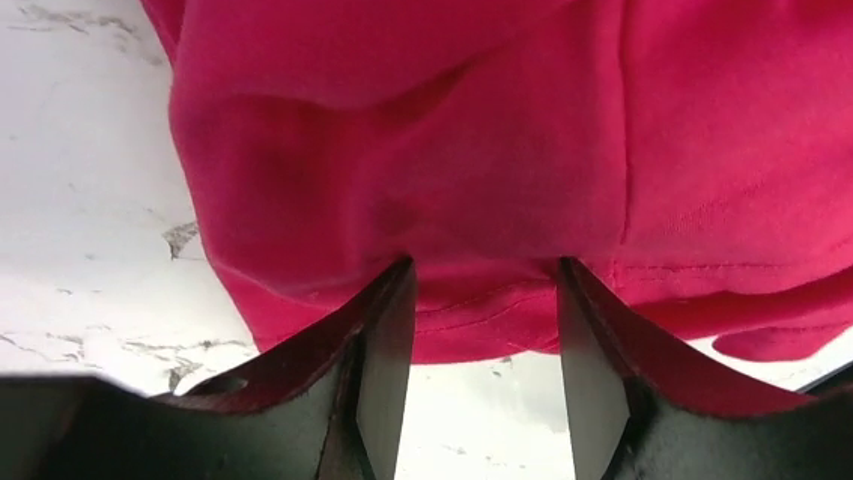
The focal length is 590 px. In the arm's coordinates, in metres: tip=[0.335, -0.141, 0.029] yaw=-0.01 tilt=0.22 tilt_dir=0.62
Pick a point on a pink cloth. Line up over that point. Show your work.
Pink cloth: pixel (664, 59)
Where the gripper would land: (483, 270)
Gap right in the picture ~ 0.023 m
Gap up in the picture ~ 0.071 m
Picture right, in the arm's axes = (cos(yaw), sin(yaw)) = (cos(-0.01), sin(-0.01)) = (1.000, -0.010)
Picture up, in the arm's axes = (-sin(yaw), cos(yaw)) = (0.010, 1.000)
Move = gap right * picture right + gap up * picture up = 0.023 * (1.000, -0.010) + 0.071 * (0.010, 1.000) = (0.024, 0.071) m
New position = tip + move = (0.335, -0.141) + (0.024, 0.071) = (0.359, -0.070) m
Length of the move = sqrt(0.024**2 + 0.071**2) = 0.075 m
Lined up before the move (within 0.02 m)? 0.075 >= 0.02, so no
